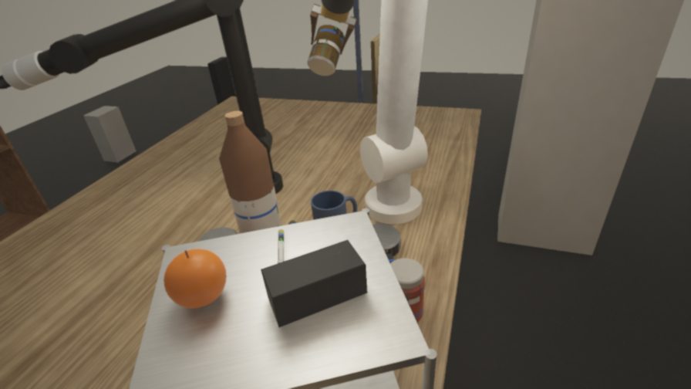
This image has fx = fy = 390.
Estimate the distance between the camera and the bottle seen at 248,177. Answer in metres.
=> Looks like 0.716 m.
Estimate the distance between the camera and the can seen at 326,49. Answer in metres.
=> Looks like 0.982 m.
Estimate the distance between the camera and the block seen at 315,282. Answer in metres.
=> Looks like 0.404 m.
